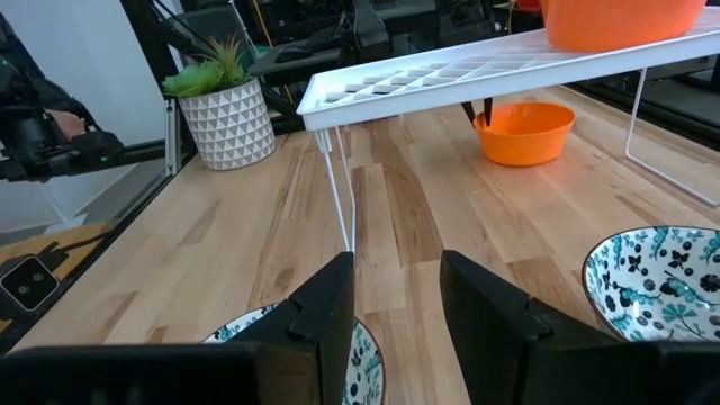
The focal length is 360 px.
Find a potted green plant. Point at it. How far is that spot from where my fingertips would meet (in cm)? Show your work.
Where the fingertips would meet: at (400, 264), depth ≈ 10.9 cm
Potted green plant: at (216, 90), depth ≈ 58.5 cm
Ahead = object depth - fingertip depth = 58.5 - 10.9 = 47.6 cm
Right of the fingertips ≈ -25.2 cm
Down from the fingertips ≈ -20.0 cm
Distance = sqrt(ahead^2 + right^2 + down^2) = sqrt(47.6^2 + (-25.2)^2 + (-20.0)^2) = 57.5 cm
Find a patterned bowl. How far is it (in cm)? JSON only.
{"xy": [650, 268], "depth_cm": 23.3}
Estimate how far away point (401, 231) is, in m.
0.377
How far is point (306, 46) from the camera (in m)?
1.273
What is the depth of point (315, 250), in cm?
37.7
